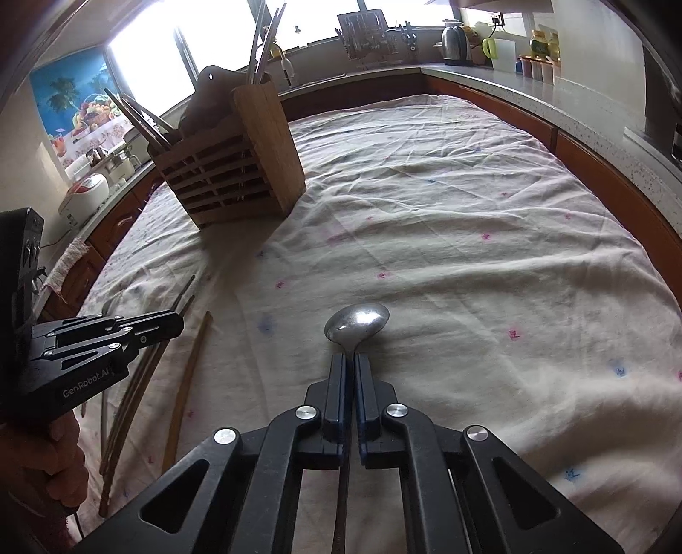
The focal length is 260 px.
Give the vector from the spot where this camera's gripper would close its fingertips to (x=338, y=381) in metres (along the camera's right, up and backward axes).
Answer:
(-0.004, 0.002, 0.031)

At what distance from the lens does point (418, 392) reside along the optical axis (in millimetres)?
118

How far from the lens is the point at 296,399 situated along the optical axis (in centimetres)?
13.2

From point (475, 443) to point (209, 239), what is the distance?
0.304 m

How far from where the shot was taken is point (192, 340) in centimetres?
17.8

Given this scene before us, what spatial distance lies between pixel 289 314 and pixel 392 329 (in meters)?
0.069

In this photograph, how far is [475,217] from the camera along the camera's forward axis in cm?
18.2

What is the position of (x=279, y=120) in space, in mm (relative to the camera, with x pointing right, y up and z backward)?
(-66, 169, -211)

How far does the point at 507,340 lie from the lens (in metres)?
0.120

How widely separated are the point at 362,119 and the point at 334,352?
45.5 cm

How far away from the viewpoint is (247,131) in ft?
0.585

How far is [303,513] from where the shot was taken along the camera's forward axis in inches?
3.57

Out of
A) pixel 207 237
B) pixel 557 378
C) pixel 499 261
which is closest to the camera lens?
pixel 557 378

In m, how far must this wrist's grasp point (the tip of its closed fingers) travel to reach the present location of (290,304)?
0.067

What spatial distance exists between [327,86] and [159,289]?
1150 millimetres

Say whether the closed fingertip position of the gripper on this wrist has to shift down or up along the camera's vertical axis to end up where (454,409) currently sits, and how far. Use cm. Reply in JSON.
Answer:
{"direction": "down", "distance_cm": 1.9}

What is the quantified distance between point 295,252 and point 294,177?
0.100 meters

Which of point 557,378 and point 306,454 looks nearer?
point 306,454

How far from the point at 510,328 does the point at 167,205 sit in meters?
0.590

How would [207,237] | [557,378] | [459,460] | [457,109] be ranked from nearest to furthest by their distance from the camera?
[459,460]
[557,378]
[207,237]
[457,109]

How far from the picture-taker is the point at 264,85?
0.179m

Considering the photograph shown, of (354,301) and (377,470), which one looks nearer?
(377,470)

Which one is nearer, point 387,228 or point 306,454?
point 306,454

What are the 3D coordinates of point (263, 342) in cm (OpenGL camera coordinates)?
(-5.3, -3.2, -16.1)

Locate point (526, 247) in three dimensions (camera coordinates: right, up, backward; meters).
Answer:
(0.128, 0.032, -0.153)

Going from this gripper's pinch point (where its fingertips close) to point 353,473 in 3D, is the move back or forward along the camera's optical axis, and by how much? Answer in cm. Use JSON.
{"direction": "back", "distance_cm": 2.9}

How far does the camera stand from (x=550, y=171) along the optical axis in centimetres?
20.2
